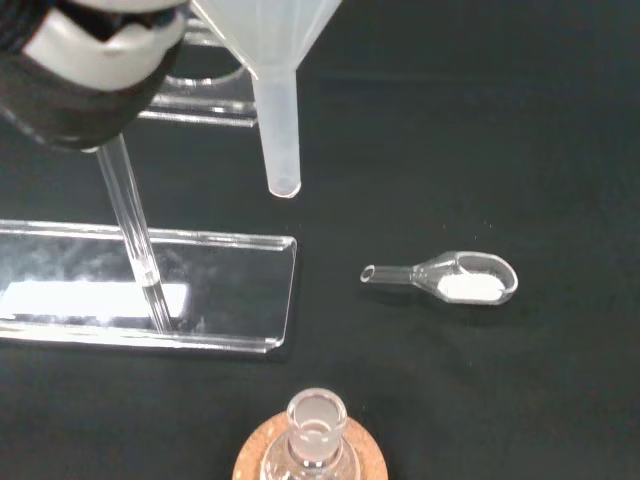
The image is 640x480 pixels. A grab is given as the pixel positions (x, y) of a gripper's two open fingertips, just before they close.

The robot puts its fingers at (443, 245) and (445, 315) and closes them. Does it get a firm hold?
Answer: Yes

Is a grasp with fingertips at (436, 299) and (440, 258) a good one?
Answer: Yes

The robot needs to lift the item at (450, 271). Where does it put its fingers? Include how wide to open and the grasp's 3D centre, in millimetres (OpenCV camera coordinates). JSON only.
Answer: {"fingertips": [[439, 249], [457, 312]], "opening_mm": 57, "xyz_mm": [87, 27, 427]}

